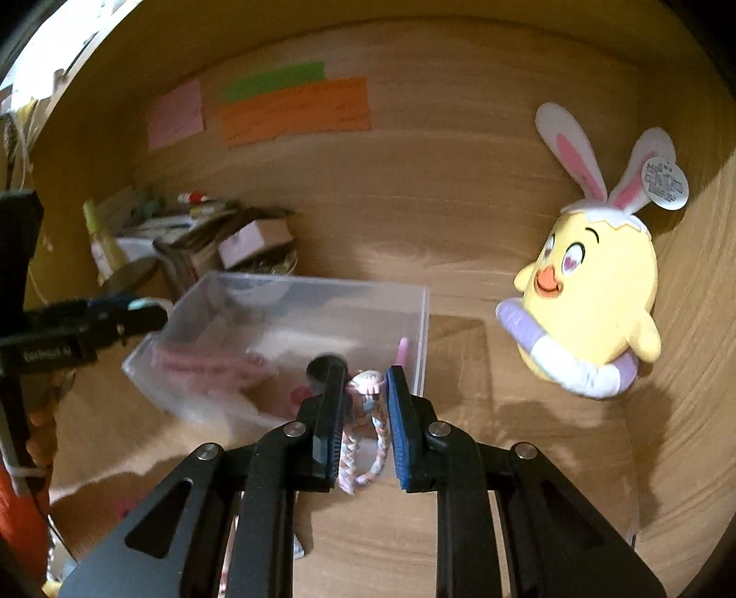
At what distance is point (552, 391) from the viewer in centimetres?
23.5

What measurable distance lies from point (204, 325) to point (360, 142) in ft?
0.913

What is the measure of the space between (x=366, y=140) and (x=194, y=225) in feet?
0.722

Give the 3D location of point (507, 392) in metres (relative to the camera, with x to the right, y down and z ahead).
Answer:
(0.142, 0.085, 0.244)

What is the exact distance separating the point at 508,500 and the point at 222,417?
19.4cm

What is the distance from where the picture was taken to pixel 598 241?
6.43 inches

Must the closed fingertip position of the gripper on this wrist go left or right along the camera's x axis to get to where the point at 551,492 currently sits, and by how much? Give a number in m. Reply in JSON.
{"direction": "right", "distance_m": 0.047}

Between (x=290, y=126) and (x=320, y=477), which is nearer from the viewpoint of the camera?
(x=320, y=477)

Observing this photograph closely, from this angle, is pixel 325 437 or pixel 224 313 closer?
pixel 325 437

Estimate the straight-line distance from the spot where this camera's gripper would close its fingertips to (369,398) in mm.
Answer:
18

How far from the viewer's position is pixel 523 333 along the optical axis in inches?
8.19

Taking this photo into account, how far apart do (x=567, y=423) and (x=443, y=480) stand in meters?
0.235

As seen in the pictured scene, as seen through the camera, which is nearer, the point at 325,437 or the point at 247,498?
the point at 247,498

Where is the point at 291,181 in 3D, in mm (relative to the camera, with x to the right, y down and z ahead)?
(-90, -157, 329)

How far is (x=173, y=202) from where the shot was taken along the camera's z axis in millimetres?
387

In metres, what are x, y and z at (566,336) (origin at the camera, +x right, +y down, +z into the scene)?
(0.162, 0.024, 0.184)

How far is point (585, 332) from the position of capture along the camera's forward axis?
17.3 cm

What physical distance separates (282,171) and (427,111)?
0.191 m

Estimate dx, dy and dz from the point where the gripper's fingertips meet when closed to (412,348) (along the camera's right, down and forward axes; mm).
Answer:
(51, 8, 160)

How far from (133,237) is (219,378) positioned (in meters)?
0.243

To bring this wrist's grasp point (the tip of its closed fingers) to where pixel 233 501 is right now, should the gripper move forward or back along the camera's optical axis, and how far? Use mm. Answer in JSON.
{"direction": "back", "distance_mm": 70}

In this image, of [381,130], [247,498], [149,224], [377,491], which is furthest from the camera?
[149,224]

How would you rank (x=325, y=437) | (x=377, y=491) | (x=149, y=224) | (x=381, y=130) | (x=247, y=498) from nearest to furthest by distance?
(x=247, y=498) < (x=325, y=437) < (x=377, y=491) < (x=381, y=130) < (x=149, y=224)

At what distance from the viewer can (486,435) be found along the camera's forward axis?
211 millimetres

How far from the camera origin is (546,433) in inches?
7.89

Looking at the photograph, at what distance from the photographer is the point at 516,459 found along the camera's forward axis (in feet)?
0.202

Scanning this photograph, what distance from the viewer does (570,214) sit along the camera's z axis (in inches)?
7.67
